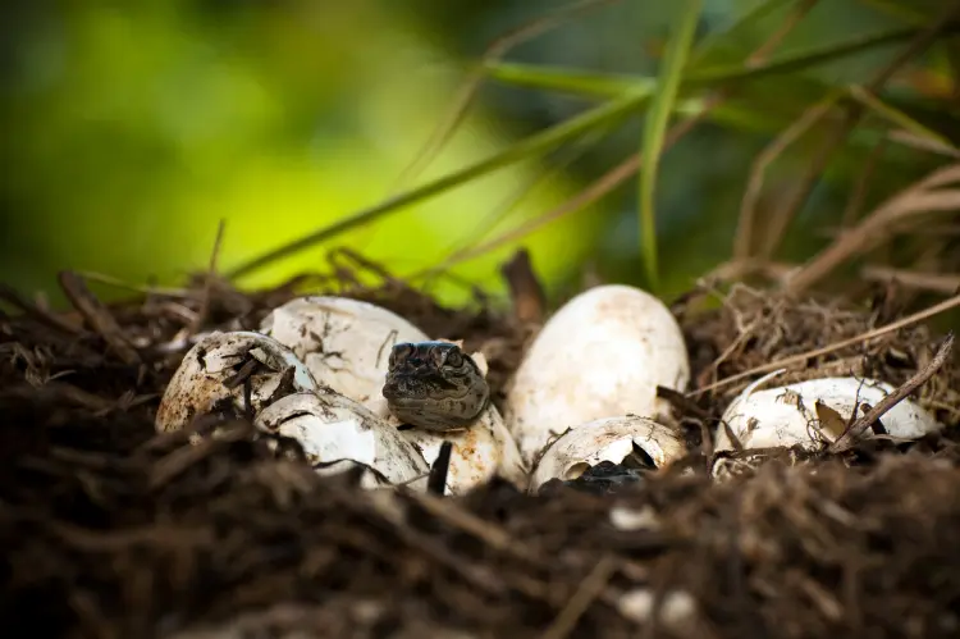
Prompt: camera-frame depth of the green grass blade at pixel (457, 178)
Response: around 0.594 meters

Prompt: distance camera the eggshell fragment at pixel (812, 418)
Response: around 0.475 meters

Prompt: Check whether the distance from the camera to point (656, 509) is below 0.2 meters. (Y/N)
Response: N

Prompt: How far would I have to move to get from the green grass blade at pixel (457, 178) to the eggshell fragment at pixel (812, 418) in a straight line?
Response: around 0.187 meters

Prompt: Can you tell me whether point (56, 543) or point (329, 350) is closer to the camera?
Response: point (56, 543)

